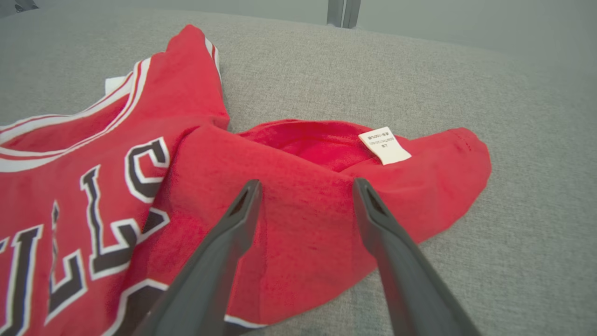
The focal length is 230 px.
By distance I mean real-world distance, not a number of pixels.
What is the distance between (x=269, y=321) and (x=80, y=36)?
397 mm

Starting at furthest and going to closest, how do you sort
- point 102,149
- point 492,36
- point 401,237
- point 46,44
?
point 492,36 → point 46,44 → point 102,149 → point 401,237

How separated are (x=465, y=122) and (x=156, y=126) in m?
0.239

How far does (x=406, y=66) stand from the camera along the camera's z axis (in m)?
0.246

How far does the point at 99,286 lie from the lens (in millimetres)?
91

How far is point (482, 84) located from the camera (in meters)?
0.234

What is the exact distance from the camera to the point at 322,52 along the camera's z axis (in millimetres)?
256

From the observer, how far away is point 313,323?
0.120 meters

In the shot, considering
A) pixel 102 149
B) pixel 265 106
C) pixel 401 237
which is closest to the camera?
pixel 401 237

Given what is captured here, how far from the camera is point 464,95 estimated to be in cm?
22.1

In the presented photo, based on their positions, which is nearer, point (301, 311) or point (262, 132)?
point (301, 311)

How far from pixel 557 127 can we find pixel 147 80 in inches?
14.46

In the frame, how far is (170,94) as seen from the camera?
175 millimetres

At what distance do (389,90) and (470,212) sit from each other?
4.96 inches

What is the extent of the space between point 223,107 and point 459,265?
188mm

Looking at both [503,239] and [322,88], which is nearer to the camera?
[503,239]

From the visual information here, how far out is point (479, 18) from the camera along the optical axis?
1.591 feet

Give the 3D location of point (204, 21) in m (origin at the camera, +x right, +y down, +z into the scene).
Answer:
(-0.128, -0.197, 0.306)

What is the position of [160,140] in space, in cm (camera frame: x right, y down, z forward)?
(-7.1, -1.3, 11.6)

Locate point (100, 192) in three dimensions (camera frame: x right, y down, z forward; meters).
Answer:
(-0.095, 0.012, 0.107)

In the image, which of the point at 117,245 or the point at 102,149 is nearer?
the point at 117,245

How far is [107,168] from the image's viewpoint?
11.3 cm

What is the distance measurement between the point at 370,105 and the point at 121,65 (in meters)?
0.257
